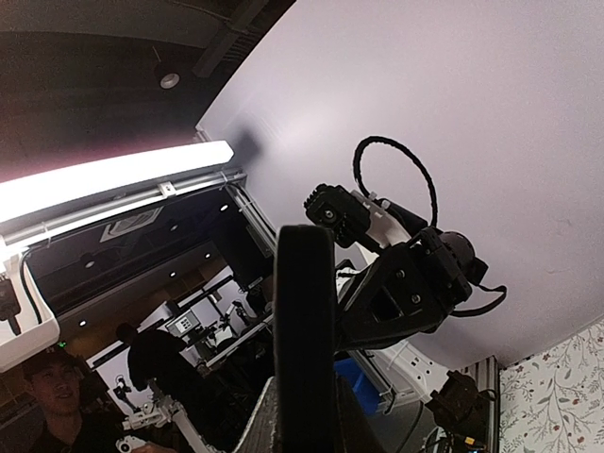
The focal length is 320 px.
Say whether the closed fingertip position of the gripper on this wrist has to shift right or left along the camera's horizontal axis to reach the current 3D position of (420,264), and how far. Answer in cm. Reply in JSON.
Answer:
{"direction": "right", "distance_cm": 8.6}

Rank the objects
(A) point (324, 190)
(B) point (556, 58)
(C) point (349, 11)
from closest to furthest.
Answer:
1. (A) point (324, 190)
2. (B) point (556, 58)
3. (C) point (349, 11)

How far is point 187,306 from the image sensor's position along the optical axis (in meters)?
3.60

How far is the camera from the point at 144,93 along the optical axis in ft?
7.61

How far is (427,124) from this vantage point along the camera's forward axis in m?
0.57

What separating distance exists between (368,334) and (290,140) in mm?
594

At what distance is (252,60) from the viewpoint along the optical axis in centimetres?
70.1

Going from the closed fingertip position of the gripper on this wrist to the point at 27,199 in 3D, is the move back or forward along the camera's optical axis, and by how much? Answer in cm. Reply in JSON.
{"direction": "forward", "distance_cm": 24.1}

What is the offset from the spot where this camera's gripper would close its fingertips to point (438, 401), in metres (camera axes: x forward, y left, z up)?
(0.348, -0.220, -0.238)

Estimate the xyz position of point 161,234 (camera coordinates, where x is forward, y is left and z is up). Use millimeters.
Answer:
(4758, 2236, -156)

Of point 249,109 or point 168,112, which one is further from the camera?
point 168,112

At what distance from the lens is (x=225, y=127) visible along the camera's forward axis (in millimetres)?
792

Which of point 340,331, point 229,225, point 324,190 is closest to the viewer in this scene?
point 340,331

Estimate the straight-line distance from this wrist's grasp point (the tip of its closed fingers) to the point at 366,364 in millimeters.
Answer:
761

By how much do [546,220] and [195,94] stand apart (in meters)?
3.00

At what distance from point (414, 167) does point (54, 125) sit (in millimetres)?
2477

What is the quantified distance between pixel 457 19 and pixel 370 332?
23.66 inches

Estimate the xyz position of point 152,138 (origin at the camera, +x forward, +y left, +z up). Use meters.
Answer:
(2.805, 1.459, 0.835)

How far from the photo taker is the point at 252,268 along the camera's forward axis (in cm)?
92.3

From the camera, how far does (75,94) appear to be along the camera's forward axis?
178.3 centimetres

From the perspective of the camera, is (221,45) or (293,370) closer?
(293,370)

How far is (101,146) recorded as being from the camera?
235.9 cm

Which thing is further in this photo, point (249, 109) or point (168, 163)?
point (249, 109)

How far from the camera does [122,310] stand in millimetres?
4230

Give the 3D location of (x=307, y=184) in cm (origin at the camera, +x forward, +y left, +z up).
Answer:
(73.3, -0.9, 9.2)

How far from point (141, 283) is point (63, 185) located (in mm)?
4805

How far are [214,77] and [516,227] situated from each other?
2.95m
